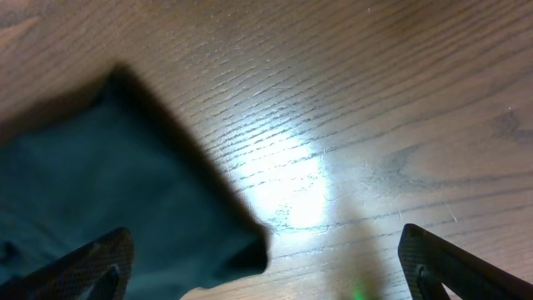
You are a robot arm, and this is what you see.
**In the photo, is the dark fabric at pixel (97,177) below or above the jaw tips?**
above

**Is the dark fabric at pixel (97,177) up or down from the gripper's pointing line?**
down

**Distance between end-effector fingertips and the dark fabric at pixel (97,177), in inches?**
7.2

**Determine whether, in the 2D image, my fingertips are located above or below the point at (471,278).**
above

